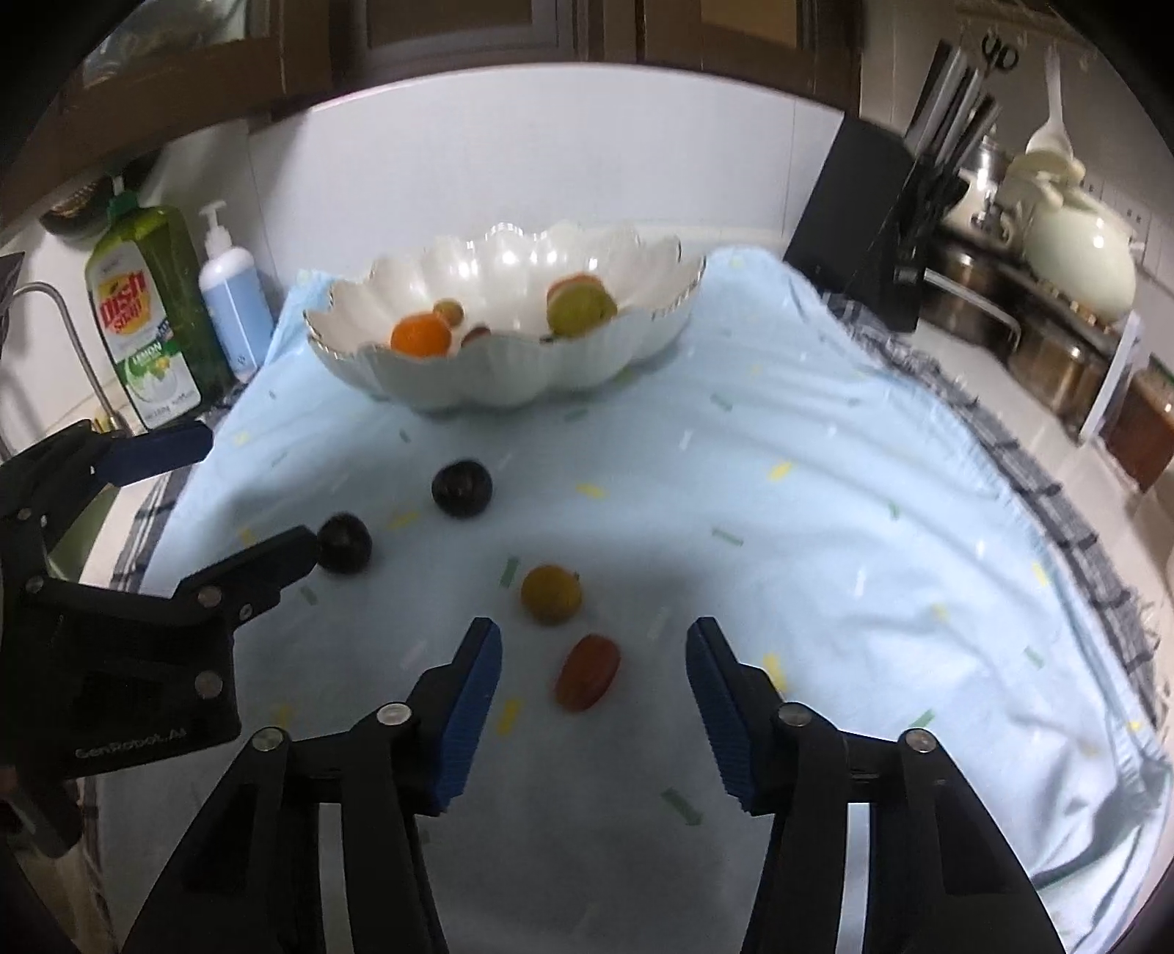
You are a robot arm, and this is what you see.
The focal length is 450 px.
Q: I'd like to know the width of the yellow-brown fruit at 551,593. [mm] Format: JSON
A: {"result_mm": 23}
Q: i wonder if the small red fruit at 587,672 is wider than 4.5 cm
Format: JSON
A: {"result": false}
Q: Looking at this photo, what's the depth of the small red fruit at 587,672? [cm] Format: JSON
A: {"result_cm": 14.6}
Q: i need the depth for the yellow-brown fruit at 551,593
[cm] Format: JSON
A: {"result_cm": 16.3}
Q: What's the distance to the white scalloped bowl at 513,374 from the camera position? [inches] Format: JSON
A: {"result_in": 8.4}
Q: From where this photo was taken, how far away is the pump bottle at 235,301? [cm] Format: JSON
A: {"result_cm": 28.1}
